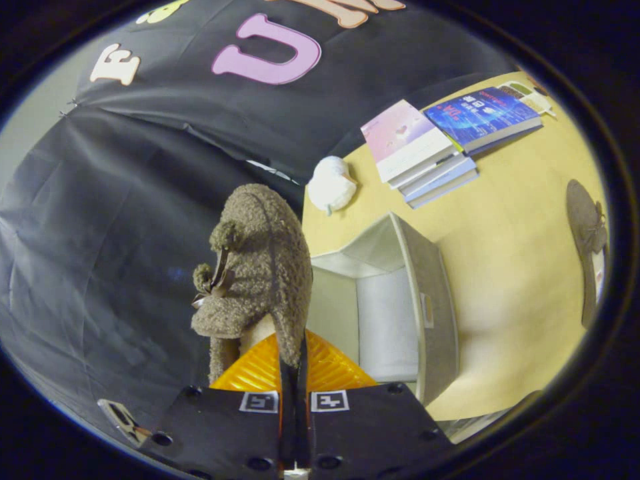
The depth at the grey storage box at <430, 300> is 20.2 centimeters.
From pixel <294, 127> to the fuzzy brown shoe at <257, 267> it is 77.8 centimeters.
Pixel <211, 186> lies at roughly 67.9 centimeters from the camera.
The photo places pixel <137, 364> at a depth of 34.0 centimeters.
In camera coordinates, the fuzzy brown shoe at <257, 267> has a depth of 11.5 centimeters.
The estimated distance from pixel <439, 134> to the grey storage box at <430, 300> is 31.6 centimeters.
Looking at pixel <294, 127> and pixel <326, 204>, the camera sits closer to pixel <326, 204>.
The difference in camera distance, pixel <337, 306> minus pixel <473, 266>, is 9.3 centimeters.
